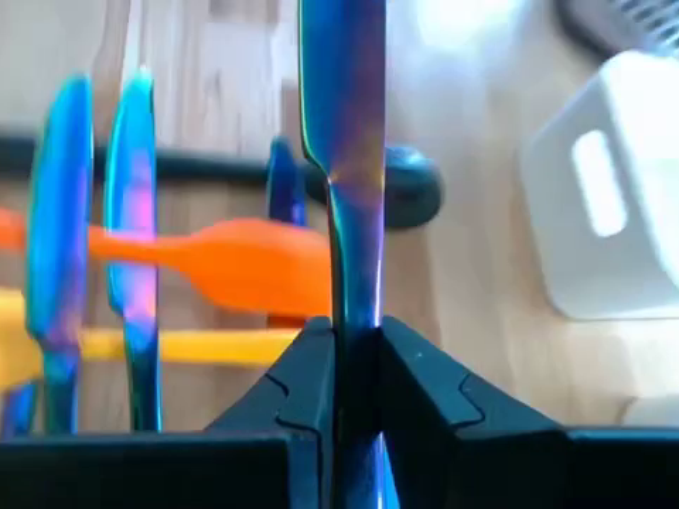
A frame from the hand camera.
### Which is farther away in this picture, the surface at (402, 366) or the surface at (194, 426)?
For the surface at (402, 366) versus the surface at (194, 426), the deeper object is the surface at (194, 426).

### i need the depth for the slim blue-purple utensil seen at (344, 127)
The slim blue-purple utensil seen at (344, 127) has a depth from the camera of 95 mm.

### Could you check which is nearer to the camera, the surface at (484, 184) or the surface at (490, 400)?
Between the surface at (484, 184) and the surface at (490, 400), the one that comes first in depth is the surface at (490, 400).

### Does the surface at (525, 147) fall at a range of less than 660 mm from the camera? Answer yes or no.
yes

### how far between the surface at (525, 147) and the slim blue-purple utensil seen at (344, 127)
distance from the surface at (525, 147) to the slim blue-purple utensil seen at (344, 127) is roughly 252 mm

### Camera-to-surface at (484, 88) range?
The camera depth at the surface at (484, 88) is 335 mm.

